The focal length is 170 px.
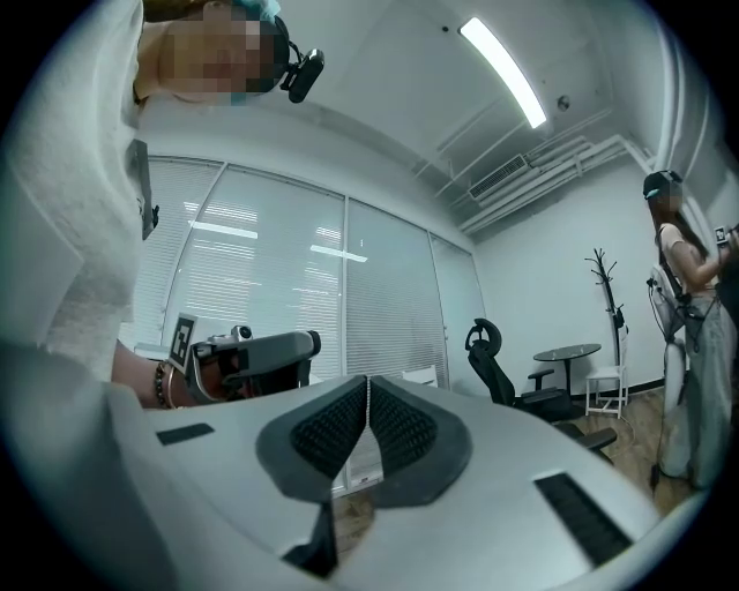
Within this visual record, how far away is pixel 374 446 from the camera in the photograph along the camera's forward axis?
3.274 feet

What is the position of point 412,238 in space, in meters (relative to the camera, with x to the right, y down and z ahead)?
(0.474, -0.577, 1.830)

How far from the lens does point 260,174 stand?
113.0 centimetres

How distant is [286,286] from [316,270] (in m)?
0.238

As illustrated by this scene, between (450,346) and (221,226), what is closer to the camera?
(221,226)

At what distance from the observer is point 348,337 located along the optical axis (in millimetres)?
1142

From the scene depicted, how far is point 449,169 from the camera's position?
82.66 inches

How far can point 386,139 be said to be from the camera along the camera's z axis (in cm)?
184.0

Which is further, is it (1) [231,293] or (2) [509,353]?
(2) [509,353]

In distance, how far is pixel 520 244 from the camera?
2056 mm

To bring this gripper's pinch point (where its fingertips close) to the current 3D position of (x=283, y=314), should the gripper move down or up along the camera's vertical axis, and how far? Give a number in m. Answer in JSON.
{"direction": "down", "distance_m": 0.089}

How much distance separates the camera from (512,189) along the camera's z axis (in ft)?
5.729

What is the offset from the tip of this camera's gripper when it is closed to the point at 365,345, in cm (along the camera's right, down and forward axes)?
(-2.0, 33.0, 108.6)

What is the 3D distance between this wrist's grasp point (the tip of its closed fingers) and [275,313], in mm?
1030

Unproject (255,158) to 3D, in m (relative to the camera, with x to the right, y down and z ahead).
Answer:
(-0.967, -1.130, 1.116)

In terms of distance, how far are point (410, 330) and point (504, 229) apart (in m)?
2.393

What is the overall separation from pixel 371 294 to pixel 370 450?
1152 millimetres

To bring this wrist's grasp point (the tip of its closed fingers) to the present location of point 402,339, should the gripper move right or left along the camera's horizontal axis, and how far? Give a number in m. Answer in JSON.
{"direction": "right", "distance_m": 0.275}

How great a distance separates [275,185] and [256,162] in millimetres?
304

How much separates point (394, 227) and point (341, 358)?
52.43 inches

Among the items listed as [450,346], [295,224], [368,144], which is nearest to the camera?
[295,224]

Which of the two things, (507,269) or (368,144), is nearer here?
(368,144)

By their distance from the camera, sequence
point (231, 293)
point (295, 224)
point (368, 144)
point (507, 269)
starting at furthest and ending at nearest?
point (507, 269) → point (368, 144) → point (295, 224) → point (231, 293)

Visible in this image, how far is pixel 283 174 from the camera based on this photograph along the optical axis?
3.943ft

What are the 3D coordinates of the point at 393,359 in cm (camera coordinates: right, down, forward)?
(18.2, 52.3, 127.6)

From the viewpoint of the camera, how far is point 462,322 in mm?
1884

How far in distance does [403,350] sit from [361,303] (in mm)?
515
